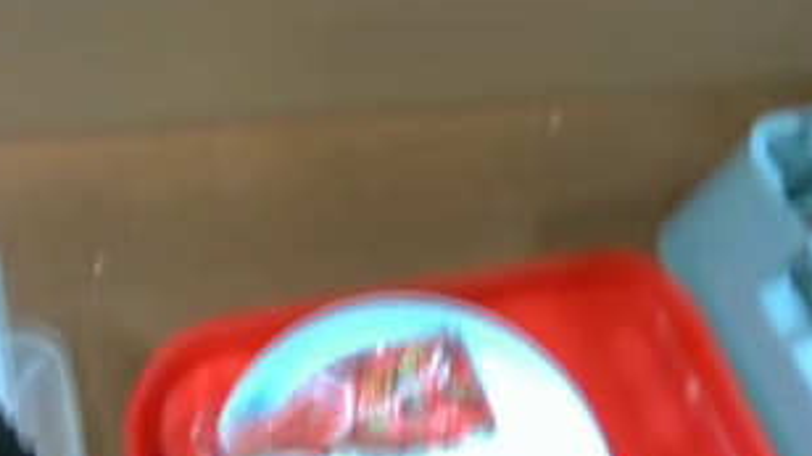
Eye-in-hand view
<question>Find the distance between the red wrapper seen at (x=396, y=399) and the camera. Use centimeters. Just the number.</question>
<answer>40.6</answer>
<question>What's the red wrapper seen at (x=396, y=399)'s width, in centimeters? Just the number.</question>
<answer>4.2</answer>
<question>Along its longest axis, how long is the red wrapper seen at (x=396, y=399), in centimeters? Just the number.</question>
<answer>11.5</answer>
